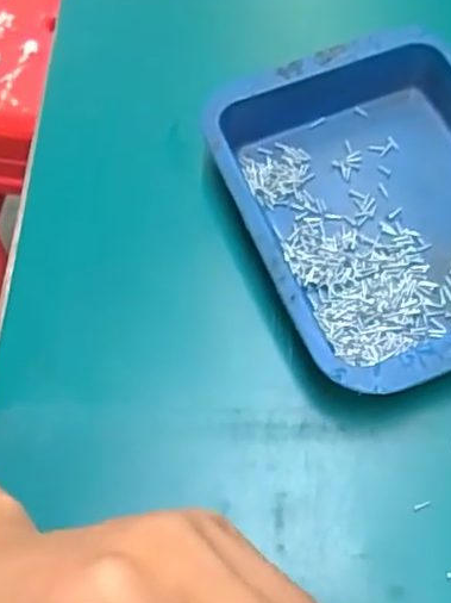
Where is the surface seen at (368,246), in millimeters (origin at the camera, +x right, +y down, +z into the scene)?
(60, -23, 304)

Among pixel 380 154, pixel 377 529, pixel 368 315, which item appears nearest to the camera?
pixel 377 529

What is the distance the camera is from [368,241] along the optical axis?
0.305m

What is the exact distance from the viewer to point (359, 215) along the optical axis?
1.022 ft

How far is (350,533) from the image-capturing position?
10.04 inches

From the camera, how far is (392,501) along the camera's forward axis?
25.8 cm

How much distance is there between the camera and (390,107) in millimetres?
345

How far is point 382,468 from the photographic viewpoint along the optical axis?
264 millimetres

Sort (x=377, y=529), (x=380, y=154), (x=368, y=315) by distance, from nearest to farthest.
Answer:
(x=377, y=529) < (x=368, y=315) < (x=380, y=154)

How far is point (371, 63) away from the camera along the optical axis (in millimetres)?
331

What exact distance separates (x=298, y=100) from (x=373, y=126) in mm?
37

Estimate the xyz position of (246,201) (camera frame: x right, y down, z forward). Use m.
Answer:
(0.009, -0.040, 0.302)

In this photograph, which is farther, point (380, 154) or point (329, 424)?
point (380, 154)

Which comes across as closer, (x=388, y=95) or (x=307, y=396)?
(x=307, y=396)

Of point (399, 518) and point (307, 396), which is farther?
point (307, 396)

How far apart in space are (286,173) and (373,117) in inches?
2.15

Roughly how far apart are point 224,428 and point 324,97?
15.9cm

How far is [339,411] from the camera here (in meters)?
0.281

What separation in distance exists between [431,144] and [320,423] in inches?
5.58

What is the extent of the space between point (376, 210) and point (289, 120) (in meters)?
0.060

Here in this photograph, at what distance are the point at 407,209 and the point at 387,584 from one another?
154 mm

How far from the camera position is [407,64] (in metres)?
0.333

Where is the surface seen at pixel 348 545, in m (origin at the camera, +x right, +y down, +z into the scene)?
(0.044, 0.087, 0.253)
